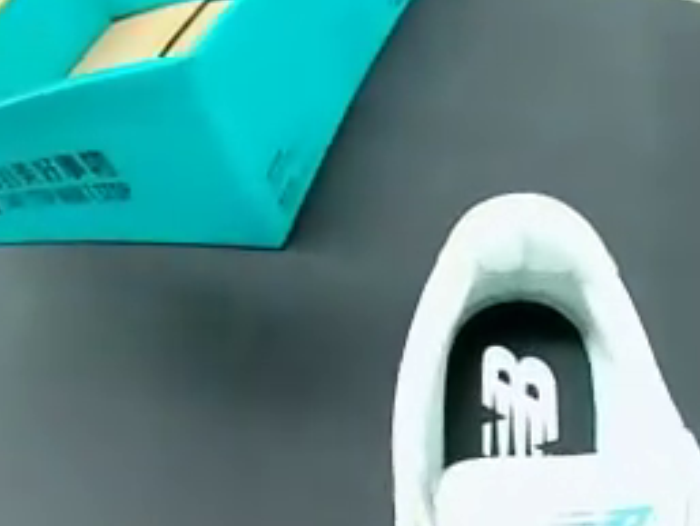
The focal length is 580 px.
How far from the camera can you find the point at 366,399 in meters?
0.268

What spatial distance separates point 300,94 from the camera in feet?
1.045

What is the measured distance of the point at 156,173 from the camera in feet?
0.968

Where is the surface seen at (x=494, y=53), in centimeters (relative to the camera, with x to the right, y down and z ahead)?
(9.3, -15.7, 39.3)

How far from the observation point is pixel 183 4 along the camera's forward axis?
1.797ft

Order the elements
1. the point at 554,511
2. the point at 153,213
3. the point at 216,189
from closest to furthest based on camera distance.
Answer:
the point at 554,511
the point at 216,189
the point at 153,213

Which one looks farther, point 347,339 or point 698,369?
point 347,339

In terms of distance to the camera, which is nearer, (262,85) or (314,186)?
(262,85)

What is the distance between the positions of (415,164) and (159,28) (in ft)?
1.177

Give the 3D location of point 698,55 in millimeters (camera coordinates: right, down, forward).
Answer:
(243, -176, 362)

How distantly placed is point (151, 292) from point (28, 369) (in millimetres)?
108

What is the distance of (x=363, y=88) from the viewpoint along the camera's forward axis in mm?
398

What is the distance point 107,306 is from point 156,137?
0.432 feet

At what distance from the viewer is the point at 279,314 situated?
1.010 ft

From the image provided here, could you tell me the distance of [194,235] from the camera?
1.126ft

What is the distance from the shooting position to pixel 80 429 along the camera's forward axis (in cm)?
30.8

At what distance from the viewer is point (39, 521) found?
285mm

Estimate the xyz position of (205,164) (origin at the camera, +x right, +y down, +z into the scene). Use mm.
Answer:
(-73, -51, 279)

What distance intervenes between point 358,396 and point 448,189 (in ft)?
0.429

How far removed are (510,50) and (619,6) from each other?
0.117 metres

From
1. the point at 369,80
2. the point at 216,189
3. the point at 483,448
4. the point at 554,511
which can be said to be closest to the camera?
the point at 554,511

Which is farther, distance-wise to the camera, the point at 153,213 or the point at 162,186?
the point at 153,213

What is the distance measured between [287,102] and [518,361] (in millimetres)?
186
